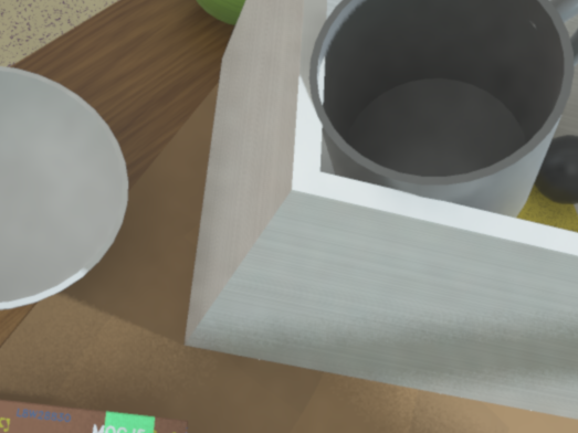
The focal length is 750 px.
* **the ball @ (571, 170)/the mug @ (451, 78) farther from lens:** The ball.
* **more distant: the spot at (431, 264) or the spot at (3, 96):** The spot at (3, 96).
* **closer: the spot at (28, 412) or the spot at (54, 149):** The spot at (28, 412).
